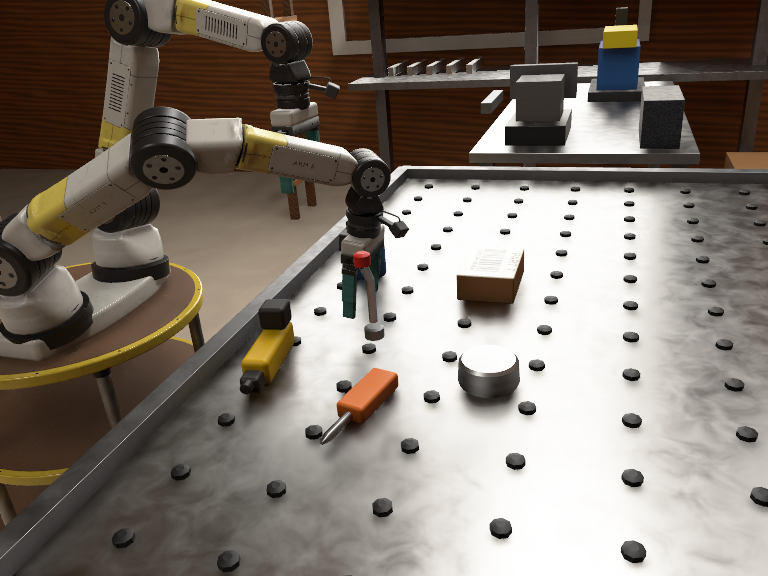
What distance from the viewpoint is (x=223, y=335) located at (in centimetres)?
128.5

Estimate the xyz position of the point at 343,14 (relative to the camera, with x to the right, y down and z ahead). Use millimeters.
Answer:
(-317, -2143, 5266)

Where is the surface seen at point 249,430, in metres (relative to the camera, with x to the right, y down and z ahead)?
(-0.212, 0.225, 1.061)

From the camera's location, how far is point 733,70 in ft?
13.34

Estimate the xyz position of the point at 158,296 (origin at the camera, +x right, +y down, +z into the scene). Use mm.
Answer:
(-509, 19, 1516)

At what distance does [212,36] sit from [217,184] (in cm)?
470.0

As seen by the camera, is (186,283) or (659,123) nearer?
(186,283)

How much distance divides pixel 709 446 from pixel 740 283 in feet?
1.92

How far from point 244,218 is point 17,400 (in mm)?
3414

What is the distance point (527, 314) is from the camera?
52.97 inches

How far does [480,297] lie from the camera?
1406 mm

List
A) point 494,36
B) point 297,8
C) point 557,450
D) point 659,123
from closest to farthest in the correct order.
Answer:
point 557,450 → point 659,123 → point 494,36 → point 297,8

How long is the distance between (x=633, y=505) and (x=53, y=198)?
1.02m

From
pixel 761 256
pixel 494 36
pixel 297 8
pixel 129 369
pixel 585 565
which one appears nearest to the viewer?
pixel 585 565

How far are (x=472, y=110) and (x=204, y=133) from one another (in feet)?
14.68

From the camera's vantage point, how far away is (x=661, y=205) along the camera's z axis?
1.87 m

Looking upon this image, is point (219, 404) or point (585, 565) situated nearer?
point (585, 565)

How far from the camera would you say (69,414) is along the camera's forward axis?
151.3cm

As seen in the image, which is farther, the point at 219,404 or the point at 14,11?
the point at 14,11

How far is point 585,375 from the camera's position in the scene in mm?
1132

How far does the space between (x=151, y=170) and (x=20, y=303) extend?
400 millimetres

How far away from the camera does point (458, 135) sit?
212.98 inches

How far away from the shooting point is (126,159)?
1072 mm
